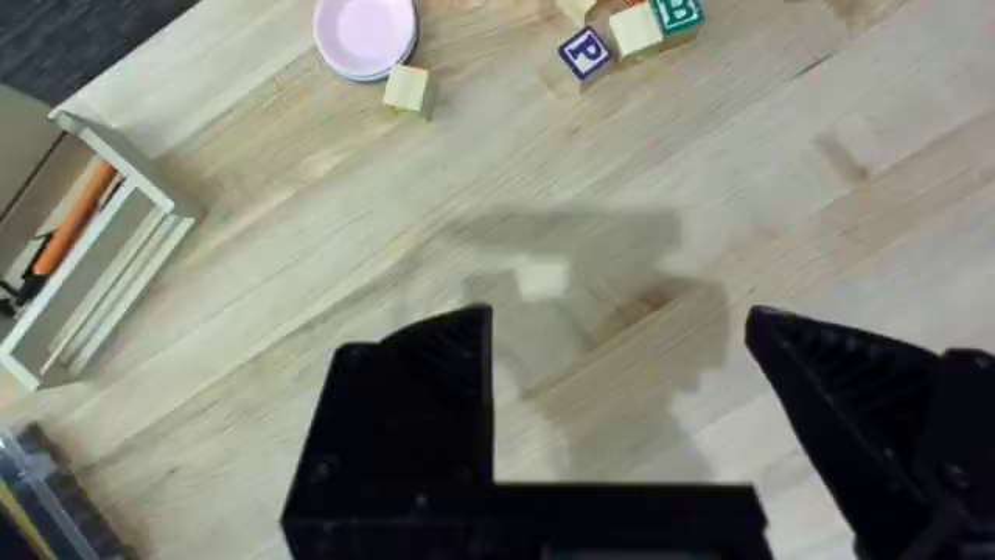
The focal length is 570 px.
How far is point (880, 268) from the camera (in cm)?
40.4
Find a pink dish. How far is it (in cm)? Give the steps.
Pixel: (364, 28)
Opposite edges: (316, 39), (412, 39)
Apparent span = 412 - 316 = 96 px
Real span ~ 7.8 cm
Distance from the camera = focal length * real span / apparent span = 570 * 7.8 / 96 = 46.3 cm
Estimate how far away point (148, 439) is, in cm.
47.1
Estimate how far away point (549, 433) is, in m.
0.431
